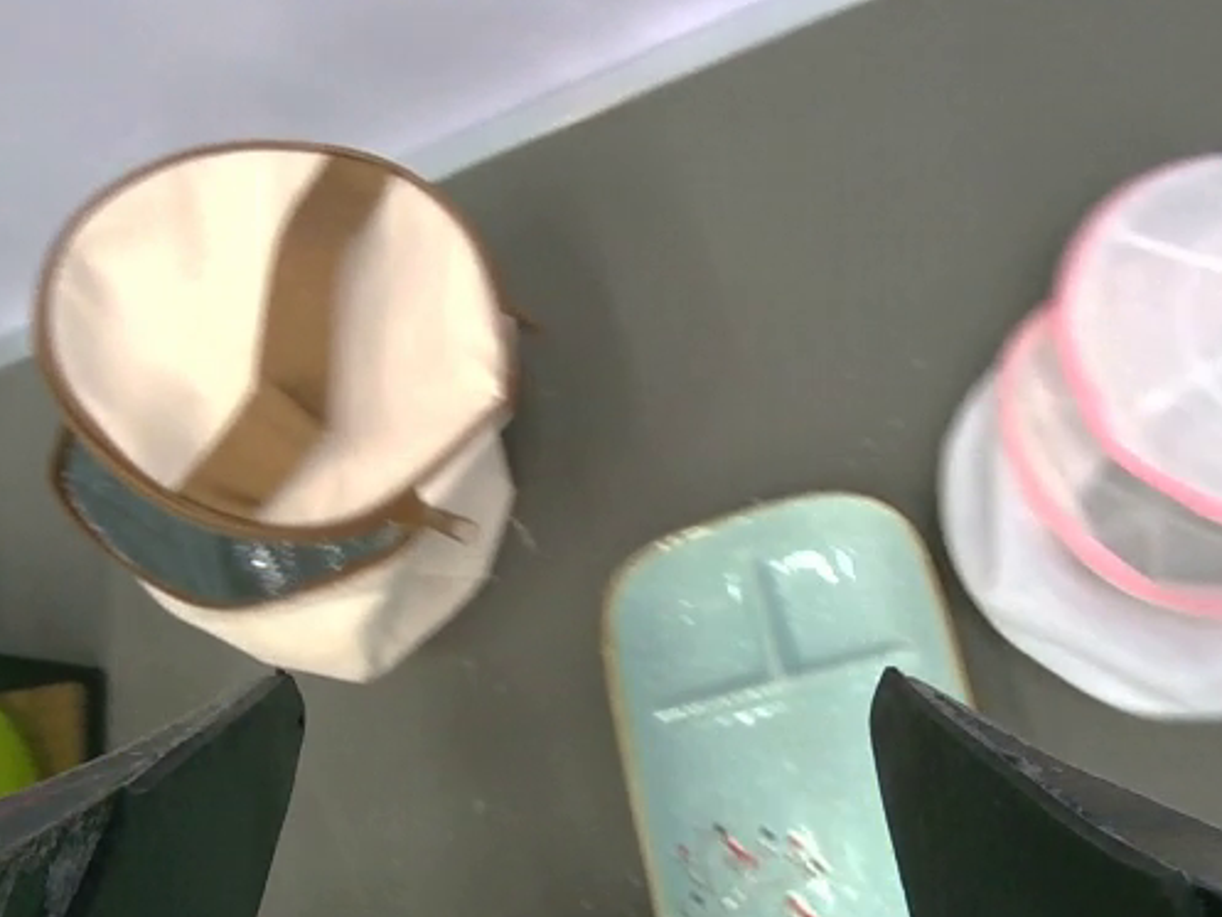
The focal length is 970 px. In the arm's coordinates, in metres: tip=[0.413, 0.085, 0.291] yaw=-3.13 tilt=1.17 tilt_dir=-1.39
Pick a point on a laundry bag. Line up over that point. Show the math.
Laundry bag: at (274, 323)
Going straight down, the gripper lands at: (818, 776)
Error right in the image ≈ -0.169 m
Error up in the image ≈ 0.157 m
Image right, in the arm's axes = (cos(yaw), sin(yaw)) = (cos(-3.13), sin(-3.13)) = (-1.000, -0.012)
Image up, in the arm's axes = (-sin(yaw), cos(yaw)) = (0.012, -1.000)
Move = error right * image right + error up * image up = -0.169 * (-1.000, -0.012) + 0.157 * (0.012, -1.000) = (0.171, -0.155) m
Target = tip + move = (0.413, 0.085) + (0.171, -0.155) = (0.584, -0.070) m
Distance to move = sqrt(0.171^2 + (-0.155)^2) = 0.231 m
Lined up before moving (within 0.02 m)? 0.231 >= 0.02, so no
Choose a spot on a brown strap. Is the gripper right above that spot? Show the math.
Brown strap: at (274, 431)
Going straight down, the gripper lands at: (818, 776)
Error right in the image ≈ -0.164 m
Error up in the image ≈ 0.113 m
Image right, in the arm's axes = (cos(yaw), sin(yaw)) = (cos(-3.13), sin(-3.13)) = (-1.000, -0.012)
Image up, in the arm's axes = (-sin(yaw), cos(yaw)) = (0.012, -1.000)
Move = error right * image right + error up * image up = -0.164 * (-1.000, -0.012) + 0.113 * (0.012, -1.000) = (0.165, -0.111) m
Target = tip + move = (0.413, 0.085) + (0.165, -0.111) = (0.578, -0.026) m
Distance to move = sqrt(0.165^2 + (-0.111)^2) = 0.199 m
Lined up (within 0.02 m)? 0.199 >= 0.02, so no
